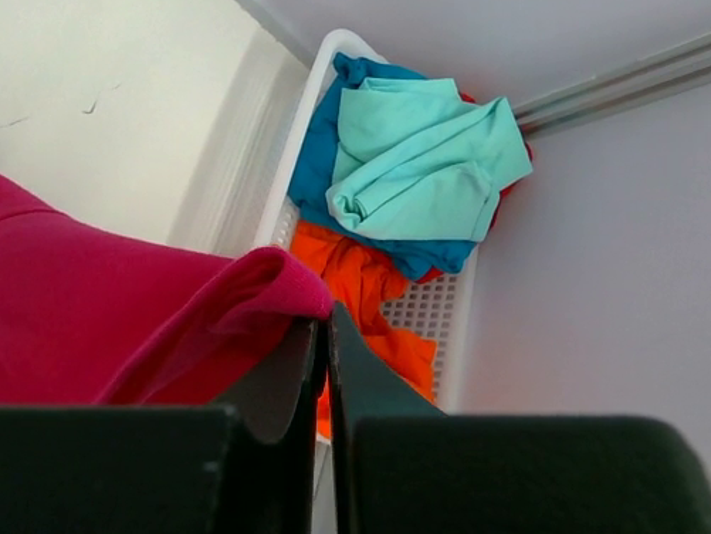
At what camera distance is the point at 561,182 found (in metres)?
0.587

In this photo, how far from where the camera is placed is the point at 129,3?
46.3 centimetres

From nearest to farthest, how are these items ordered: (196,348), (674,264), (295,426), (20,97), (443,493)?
(443,493) < (295,426) < (196,348) < (20,97) < (674,264)

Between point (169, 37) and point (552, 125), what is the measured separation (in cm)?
41.4

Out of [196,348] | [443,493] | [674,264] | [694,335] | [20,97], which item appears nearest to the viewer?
[443,493]

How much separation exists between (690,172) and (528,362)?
0.718 ft

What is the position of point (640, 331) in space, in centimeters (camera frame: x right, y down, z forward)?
(23.1, 5.2, 46.0)

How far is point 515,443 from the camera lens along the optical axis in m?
0.033

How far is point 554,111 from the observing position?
607mm

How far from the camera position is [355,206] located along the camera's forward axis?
50.5cm

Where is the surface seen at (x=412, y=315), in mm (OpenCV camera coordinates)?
(60, 52, 599)

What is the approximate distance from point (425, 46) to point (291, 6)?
0.492ft

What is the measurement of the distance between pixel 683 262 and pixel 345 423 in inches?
18.67

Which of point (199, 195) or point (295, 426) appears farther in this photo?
point (199, 195)

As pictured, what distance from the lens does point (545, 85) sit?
0.605 m

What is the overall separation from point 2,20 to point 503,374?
0.507 meters

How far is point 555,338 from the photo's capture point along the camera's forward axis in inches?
20.05

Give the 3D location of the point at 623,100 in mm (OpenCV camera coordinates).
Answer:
(272, -170, 566)

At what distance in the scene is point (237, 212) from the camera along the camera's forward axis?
0.513 metres

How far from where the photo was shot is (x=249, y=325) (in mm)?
140

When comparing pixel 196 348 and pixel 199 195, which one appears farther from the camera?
pixel 199 195

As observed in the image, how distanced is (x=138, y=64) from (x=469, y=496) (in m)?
0.508

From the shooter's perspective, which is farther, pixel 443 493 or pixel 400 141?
pixel 400 141
